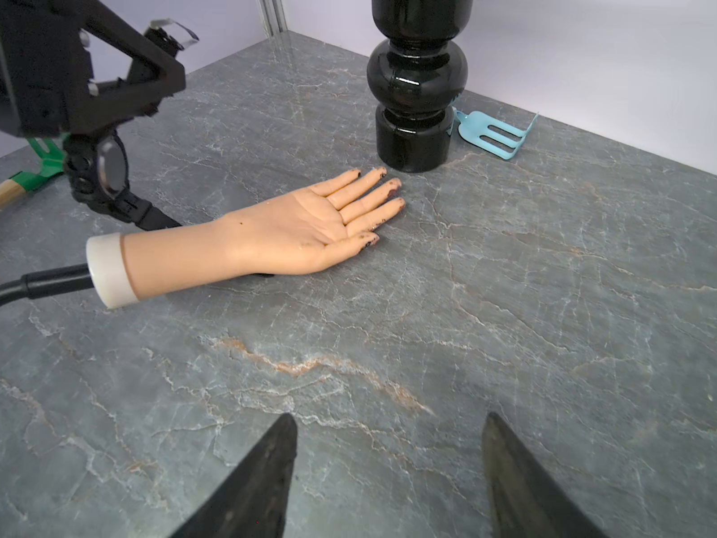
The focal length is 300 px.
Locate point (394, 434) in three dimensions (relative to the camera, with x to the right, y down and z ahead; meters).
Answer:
(0.025, 0.104, 0.205)

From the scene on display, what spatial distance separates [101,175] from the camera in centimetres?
20.8

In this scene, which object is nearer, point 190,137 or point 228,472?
point 228,472

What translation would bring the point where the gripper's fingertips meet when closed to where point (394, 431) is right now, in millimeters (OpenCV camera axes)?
(15, 54, 110)

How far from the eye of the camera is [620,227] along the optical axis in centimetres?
27.8

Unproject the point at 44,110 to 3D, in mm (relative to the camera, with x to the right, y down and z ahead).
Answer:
(-140, -66, 148)

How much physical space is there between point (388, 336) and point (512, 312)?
0.106 m

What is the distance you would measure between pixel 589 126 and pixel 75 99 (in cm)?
50.1

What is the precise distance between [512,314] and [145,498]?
11.02 inches

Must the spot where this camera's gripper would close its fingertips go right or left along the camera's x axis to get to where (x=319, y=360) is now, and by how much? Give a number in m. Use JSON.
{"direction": "left", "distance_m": 0.039}

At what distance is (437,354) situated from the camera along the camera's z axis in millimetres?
230

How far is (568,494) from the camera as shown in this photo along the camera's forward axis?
17.6 cm

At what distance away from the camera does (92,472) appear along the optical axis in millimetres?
214

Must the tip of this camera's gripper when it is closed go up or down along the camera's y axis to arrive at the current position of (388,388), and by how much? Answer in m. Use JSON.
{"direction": "down", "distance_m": 0.033}

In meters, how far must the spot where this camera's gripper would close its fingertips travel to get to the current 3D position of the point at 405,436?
0.123

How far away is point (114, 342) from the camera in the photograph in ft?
0.867

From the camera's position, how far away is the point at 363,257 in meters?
0.288

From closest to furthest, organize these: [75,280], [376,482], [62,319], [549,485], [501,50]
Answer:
1. [549,485]
2. [376,482]
3. [75,280]
4. [62,319]
5. [501,50]

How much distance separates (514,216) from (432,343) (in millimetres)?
161

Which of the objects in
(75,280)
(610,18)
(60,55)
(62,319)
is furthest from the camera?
(610,18)

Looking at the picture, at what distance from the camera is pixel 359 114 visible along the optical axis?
42.6 cm

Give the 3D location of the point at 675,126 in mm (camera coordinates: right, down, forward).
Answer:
(370, -155, 313)

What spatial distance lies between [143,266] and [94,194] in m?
0.054

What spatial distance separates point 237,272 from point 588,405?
272 mm

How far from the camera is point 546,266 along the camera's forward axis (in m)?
0.263

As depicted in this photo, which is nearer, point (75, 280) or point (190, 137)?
point (75, 280)

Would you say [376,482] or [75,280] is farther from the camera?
[75,280]
